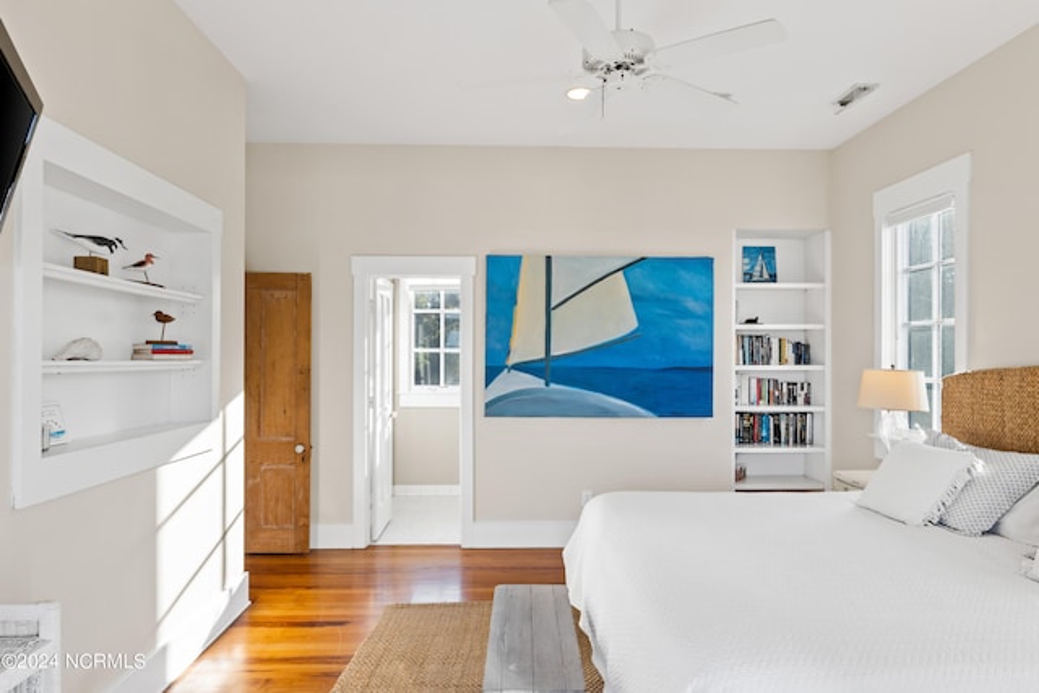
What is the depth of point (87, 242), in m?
2.127
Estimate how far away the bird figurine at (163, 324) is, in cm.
252.5
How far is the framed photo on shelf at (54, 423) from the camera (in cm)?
200.0
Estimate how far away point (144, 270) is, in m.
2.420
